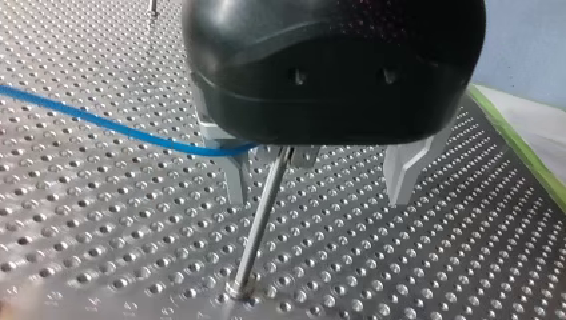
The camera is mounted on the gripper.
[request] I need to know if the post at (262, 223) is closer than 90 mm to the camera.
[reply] Nope
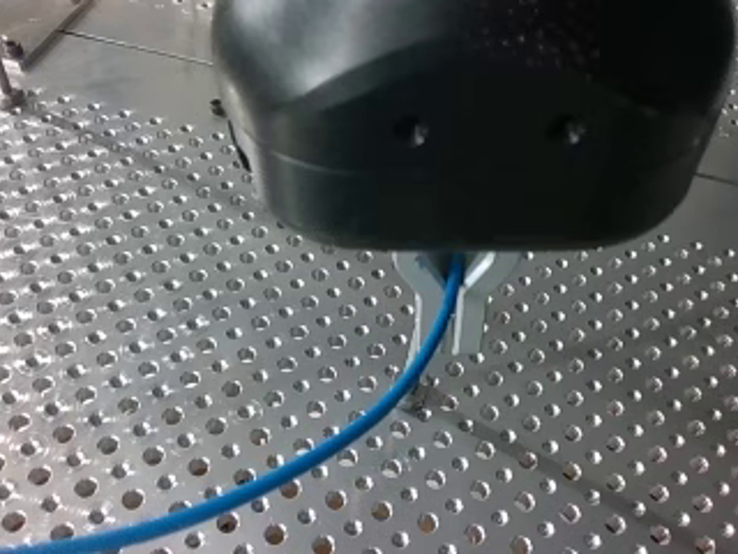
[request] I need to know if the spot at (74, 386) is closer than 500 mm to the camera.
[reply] Yep
